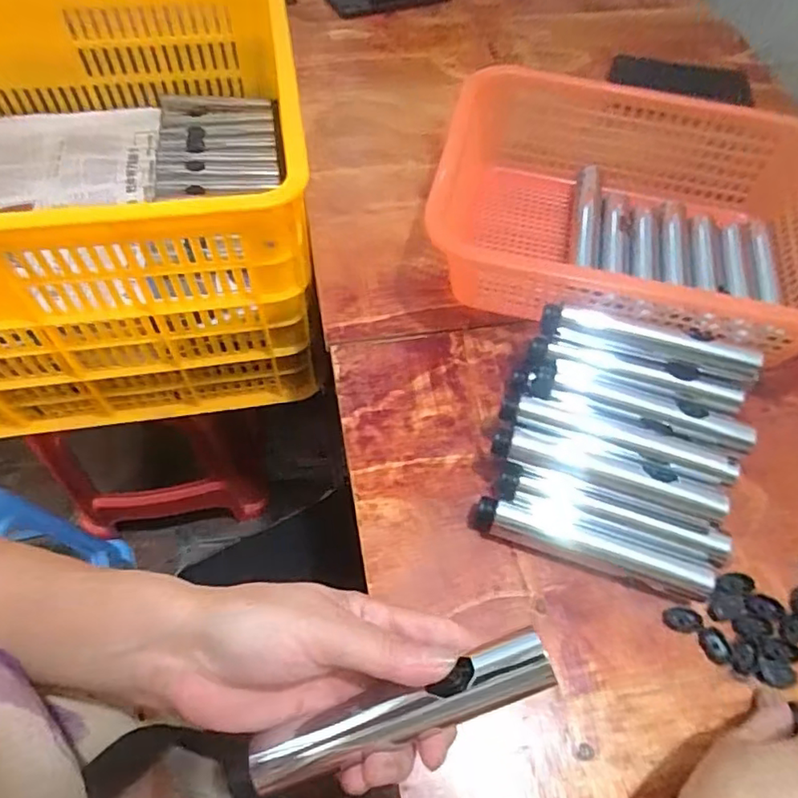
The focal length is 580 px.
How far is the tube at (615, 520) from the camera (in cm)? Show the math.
Opposite edges: (500, 475), (729, 552)
Physical size ≈ 16.3 cm
Size in the image = √((729 − 500)² + (552 − 475)²) = 242 px
Distance = focal length × physical size / size in the image = 580 × 16.3 / 242 = 39.1 cm
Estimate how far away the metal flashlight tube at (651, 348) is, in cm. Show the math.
Opposite edges: (542, 316), (761, 370)
Physical size ≈ 16.3 cm
Size in the image = √((761 − 542)² + (370 − 316)²) = 226 px
Distance = focal length × physical size / size in the image = 580 × 16.3 / 226 = 41.8 cm
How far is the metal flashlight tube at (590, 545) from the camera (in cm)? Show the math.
Opposite edges: (475, 505), (714, 588)
Physical size ≈ 16.4 cm
Size in the image = √((714 − 475)² + (588 − 505)²) = 253 px
Distance = focal length × physical size / size in the image = 580 × 16.4 / 253 = 37.6 cm
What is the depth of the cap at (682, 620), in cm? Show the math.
Opposite edges: (662, 618), (703, 623)
Physical size ≈ 2.7 cm
Size in the image = √((703 − 662)² + (623 − 618)²) = 41 px
Distance = focal length × physical size / size in the image = 580 × 2.7 / 41 = 38.2 cm
